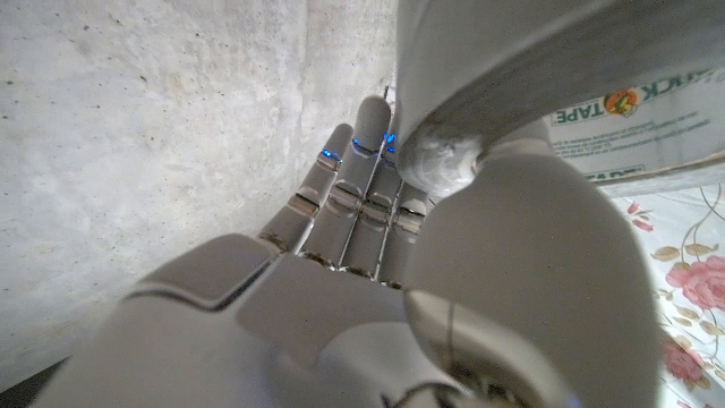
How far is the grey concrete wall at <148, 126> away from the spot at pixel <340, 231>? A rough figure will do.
Around 666mm

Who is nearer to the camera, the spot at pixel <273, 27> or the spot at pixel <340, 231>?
The spot at pixel <340, 231>

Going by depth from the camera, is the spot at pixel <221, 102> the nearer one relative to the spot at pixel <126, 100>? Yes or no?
No

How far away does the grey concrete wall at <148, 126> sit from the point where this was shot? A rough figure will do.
Around 550mm

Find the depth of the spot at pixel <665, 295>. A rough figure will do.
Around 414mm

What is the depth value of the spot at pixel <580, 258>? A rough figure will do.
Around 48mm

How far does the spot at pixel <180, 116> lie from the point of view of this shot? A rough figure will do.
Around 578mm

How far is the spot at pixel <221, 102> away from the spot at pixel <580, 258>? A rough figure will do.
Around 739mm

